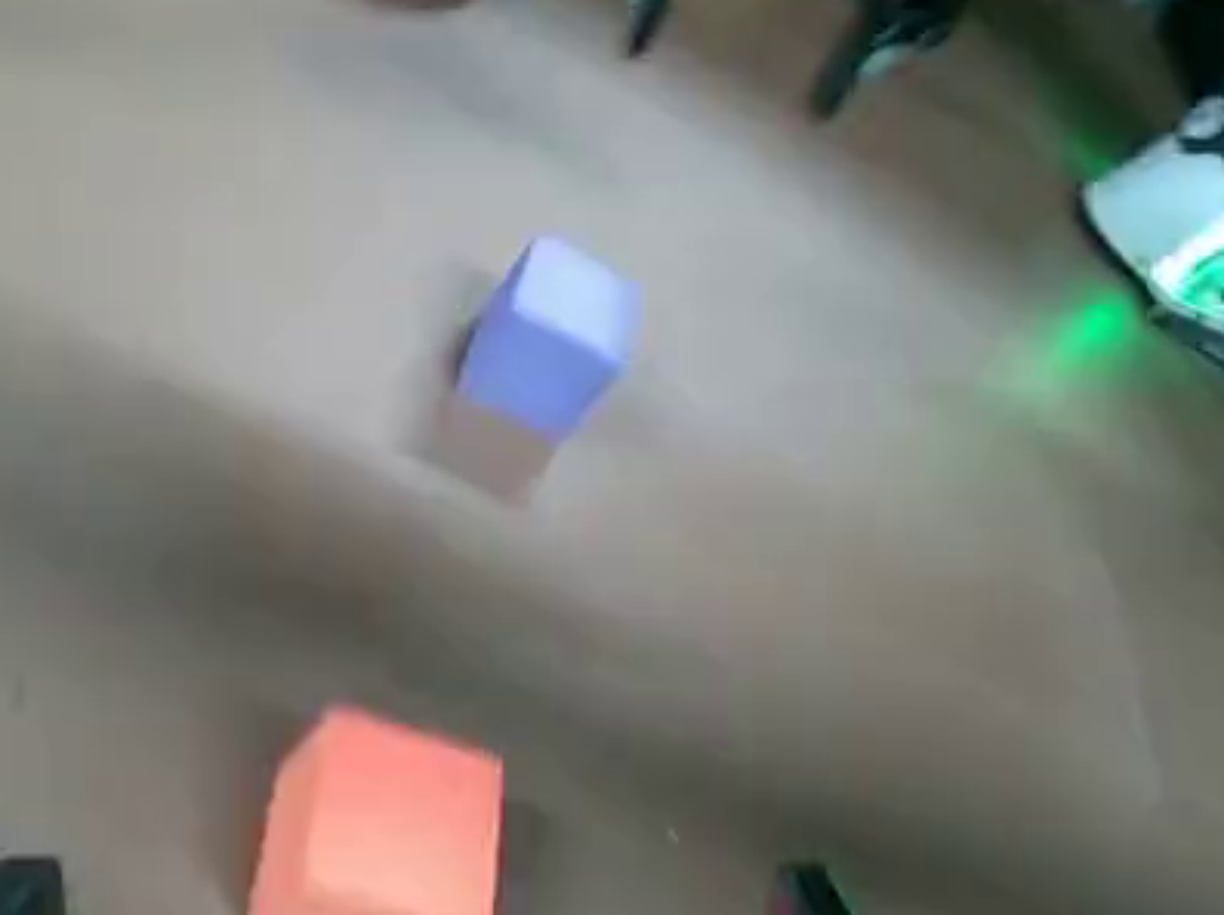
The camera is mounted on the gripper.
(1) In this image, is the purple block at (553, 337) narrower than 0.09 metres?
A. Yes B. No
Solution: A. Yes
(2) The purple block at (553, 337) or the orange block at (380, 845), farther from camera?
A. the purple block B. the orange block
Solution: A. the purple block
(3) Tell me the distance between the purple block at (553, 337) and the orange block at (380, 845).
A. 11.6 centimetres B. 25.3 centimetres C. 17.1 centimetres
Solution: B. 25.3 centimetres
